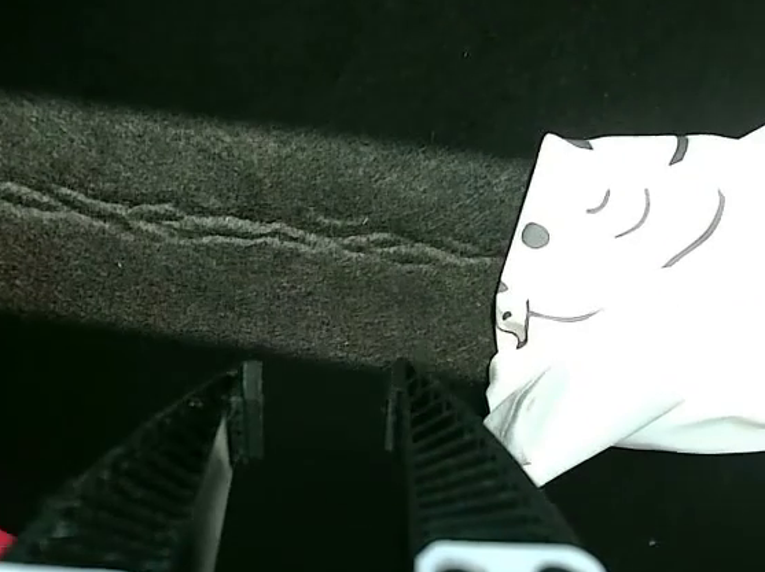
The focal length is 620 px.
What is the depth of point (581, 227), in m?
0.242
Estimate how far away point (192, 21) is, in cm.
22.0
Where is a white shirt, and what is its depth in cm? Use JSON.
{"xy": [633, 334], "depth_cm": 24.9}
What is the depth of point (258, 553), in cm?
27.1
